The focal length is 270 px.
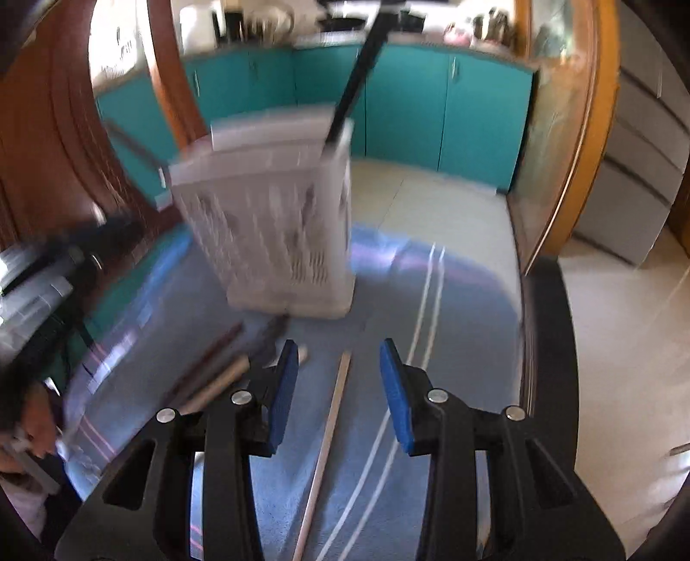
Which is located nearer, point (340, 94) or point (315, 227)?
point (315, 227)

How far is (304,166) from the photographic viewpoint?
0.143 m

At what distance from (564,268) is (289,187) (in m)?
1.240

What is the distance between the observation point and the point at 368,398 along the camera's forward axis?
0.185 m

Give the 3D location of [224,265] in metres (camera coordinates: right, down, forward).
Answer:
(-0.105, -0.014, 0.225)

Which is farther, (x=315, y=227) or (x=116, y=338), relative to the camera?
(x=116, y=338)

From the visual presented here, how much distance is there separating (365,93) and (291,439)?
1.459m

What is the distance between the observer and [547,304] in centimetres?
74.5

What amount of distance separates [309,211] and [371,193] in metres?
1.140

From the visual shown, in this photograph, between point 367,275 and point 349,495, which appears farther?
point 367,275

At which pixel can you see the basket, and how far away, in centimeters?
(271, 225), 18.2 centimeters

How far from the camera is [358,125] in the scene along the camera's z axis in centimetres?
128.1

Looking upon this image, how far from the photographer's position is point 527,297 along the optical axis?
77.0cm

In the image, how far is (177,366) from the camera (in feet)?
0.690

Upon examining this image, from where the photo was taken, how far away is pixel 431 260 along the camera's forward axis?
0.924 ft

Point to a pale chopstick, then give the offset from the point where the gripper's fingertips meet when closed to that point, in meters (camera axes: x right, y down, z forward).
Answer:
[328, 436], offset (-0.010, 0.074, 0.038)

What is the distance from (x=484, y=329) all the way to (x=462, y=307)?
1.19 inches

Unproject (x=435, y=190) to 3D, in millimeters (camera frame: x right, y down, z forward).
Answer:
(488, -467, 1259)

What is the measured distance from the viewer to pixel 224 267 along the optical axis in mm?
228
